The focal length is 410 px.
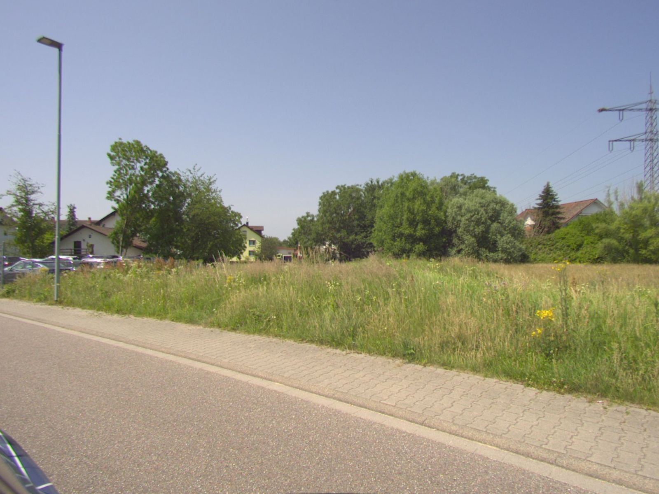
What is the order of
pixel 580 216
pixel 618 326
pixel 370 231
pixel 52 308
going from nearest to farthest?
1. pixel 618 326
2. pixel 52 308
3. pixel 370 231
4. pixel 580 216

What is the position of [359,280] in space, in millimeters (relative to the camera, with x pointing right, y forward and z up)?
(535, 7274, -580)

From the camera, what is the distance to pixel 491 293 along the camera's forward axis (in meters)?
6.60

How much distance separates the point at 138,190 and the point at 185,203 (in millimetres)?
5868

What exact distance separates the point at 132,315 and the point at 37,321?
1.94 metres

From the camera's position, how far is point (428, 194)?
48039 mm

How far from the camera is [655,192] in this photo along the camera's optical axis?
148 feet

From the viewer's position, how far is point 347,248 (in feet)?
191

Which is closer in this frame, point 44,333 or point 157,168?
point 44,333

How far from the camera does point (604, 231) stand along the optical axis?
4996cm

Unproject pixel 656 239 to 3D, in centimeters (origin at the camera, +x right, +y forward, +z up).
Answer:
(3671, 4547, 78)

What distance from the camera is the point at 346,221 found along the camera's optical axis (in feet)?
183

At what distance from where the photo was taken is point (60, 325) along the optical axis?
865 cm

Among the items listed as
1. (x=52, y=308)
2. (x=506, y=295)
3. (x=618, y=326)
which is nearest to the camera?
(x=618, y=326)

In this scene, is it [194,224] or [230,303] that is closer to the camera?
[230,303]

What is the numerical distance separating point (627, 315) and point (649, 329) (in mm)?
416

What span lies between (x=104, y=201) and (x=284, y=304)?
51.4 meters

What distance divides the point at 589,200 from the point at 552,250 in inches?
961

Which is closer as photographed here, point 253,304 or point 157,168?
point 253,304

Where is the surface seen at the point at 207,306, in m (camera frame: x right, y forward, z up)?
(-2.51, 8.51, -1.20)

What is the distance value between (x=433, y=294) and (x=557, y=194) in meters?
62.2

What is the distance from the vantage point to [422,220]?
43601 mm

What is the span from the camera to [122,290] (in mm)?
11077
